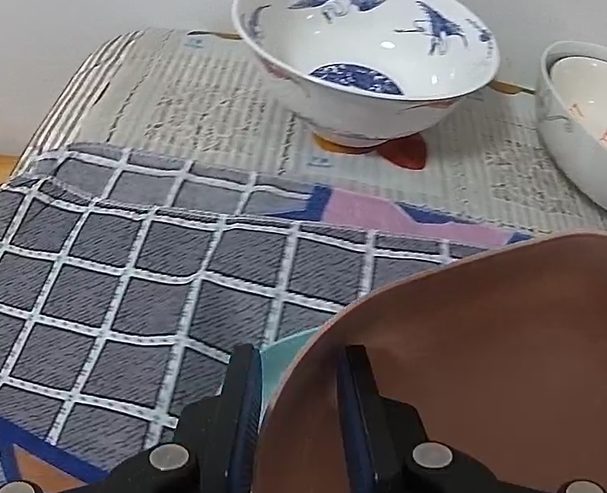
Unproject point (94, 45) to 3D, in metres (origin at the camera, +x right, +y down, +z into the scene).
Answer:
(-0.185, -0.178, 0.396)

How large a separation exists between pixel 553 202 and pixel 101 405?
29.0cm

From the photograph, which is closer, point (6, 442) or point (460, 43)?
point (6, 442)

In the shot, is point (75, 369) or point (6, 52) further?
point (6, 52)

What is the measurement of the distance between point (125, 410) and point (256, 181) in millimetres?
148

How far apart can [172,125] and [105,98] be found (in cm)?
5.7

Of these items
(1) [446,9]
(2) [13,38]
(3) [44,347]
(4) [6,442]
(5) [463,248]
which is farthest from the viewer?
(2) [13,38]

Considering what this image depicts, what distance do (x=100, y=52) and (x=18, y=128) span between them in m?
0.197

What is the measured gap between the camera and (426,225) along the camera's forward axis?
26.9cm

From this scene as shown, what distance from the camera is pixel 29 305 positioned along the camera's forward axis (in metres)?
0.216

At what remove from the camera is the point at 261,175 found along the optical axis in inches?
11.25

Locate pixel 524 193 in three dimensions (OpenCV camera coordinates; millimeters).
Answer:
(145, -34, 307)

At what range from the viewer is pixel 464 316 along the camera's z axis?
129 millimetres

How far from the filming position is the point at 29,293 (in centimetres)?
22.0

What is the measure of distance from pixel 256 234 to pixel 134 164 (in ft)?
0.301

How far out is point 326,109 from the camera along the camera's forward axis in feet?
0.839

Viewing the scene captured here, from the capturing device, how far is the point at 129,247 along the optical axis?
0.799 ft

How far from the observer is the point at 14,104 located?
1.487 ft

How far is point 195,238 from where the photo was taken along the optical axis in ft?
0.822

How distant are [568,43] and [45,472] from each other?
42.5 centimetres

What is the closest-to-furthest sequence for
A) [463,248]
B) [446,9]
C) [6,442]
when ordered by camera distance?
[6,442] < [463,248] < [446,9]

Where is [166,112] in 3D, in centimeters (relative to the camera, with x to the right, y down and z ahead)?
(-8.9, -8.7, 31.2)

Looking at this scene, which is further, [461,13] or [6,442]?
[461,13]
